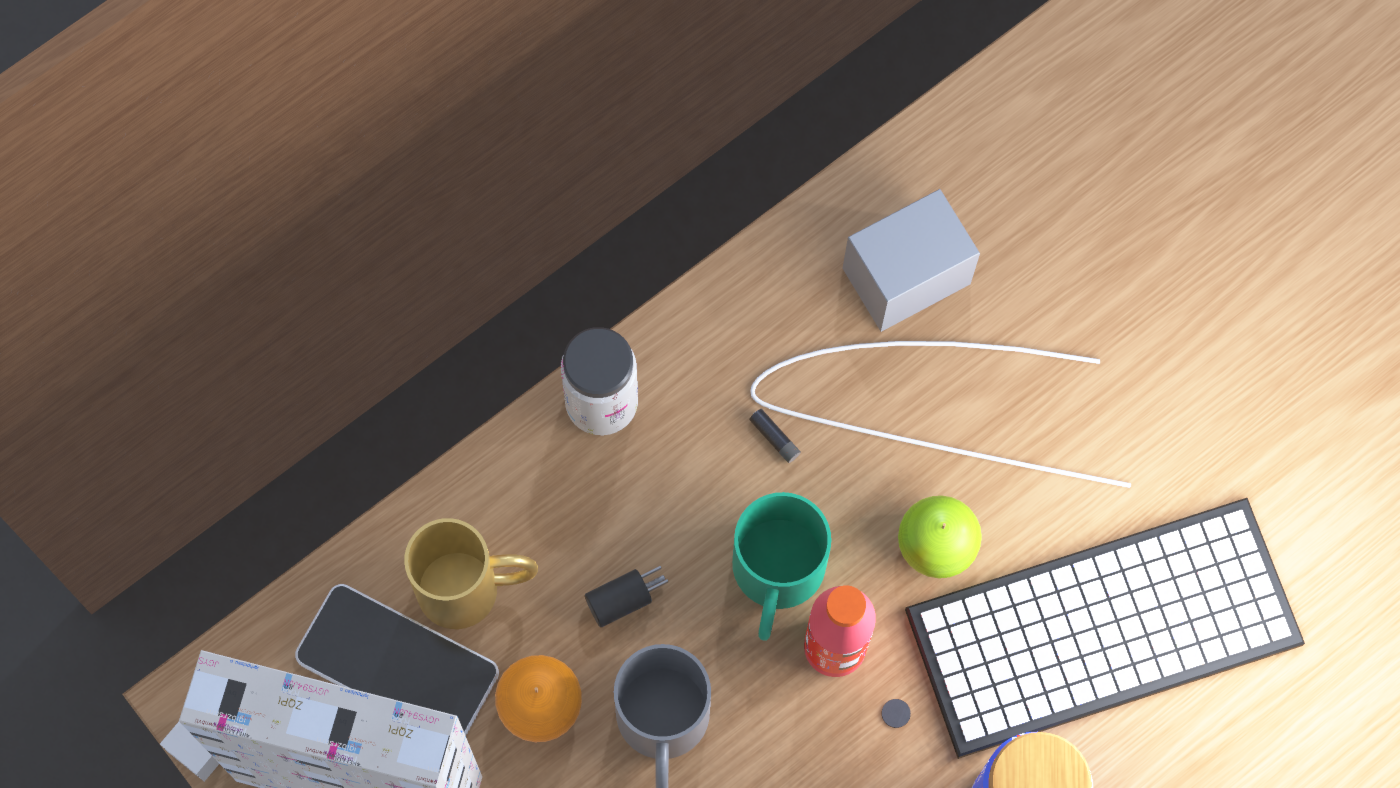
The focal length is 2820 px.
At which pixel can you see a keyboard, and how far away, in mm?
(1103,627), 2302 mm

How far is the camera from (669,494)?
234.8 centimetres

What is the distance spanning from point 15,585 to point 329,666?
3.614 feet

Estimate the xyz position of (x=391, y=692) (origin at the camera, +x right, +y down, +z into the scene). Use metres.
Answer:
(-0.251, 0.243, 2.290)

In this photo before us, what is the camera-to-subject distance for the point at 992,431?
7.764 ft

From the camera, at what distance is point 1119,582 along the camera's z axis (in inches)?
91.04

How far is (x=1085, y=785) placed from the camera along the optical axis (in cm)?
213.9

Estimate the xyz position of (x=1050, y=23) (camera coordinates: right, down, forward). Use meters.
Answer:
(0.308, -0.326, 2.474)

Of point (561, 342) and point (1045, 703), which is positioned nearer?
point (1045, 703)

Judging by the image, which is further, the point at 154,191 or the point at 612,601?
the point at 154,191

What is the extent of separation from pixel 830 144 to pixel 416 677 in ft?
4.365

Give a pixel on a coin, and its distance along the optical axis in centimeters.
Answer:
[896, 713], 229.5 centimeters

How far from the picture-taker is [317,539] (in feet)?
10.822

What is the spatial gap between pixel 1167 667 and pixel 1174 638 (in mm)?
25

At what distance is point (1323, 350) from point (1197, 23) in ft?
1.033

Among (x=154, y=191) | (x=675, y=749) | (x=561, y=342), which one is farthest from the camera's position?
(x=561, y=342)

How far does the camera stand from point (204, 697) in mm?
2014

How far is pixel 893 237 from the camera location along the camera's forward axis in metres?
2.330

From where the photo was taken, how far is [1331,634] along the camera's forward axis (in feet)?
7.608
